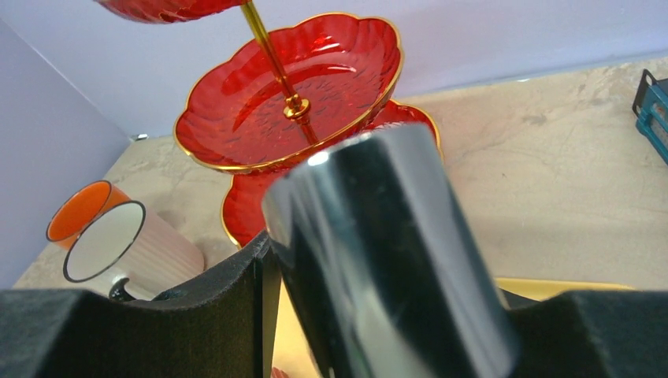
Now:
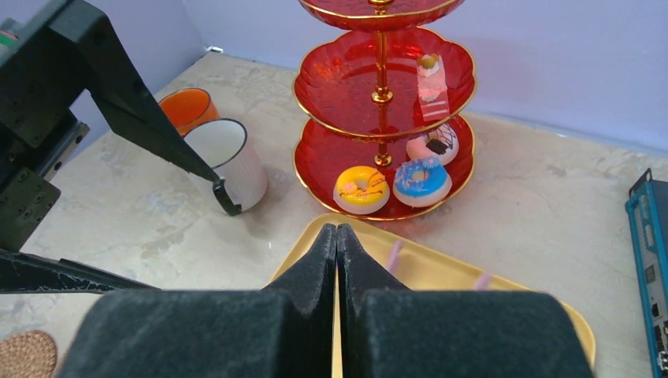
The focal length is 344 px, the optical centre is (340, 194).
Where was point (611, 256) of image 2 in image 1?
[652, 195]
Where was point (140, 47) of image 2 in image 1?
[52, 161]
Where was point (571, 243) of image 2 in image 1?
[591, 198]
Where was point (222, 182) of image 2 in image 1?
[122, 283]
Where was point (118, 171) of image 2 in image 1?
hidden
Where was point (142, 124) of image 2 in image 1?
moved
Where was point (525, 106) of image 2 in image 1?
[470, 67]
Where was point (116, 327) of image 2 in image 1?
on the gripper
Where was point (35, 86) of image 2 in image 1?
moved
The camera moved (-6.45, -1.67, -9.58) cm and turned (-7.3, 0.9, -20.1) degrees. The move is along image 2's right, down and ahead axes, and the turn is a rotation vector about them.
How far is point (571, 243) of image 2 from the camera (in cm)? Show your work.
Match in image 1: (591, 198)
Lens distortion: small
Without the rotation = (591, 198) rotated by (7.3, -0.9, 20.1) degrees = (572, 239)
Disparity in y = 239 - 243 = -4 px, too small to triangulate
Estimated depth ~ 37.3 cm
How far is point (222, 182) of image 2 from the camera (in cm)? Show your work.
Match in image 1: (122, 283)
Lens distortion: small
Without the rotation = (122, 283) rotated by (7.3, -0.9, 20.1) degrees = (107, 159)
Disparity in x = 107 - 222 = -115 px
Pixels from centre = 107 - 340 = -233 px
Depth = (focal length * move right - pixels from centre * move ahead) / disparity = (344 * (-6.45) - (-233) * (-9.58)) / (-115) = (-2218.8 - 2232.14) / (-115) = -4450.94 / (-115) = 38.7 cm
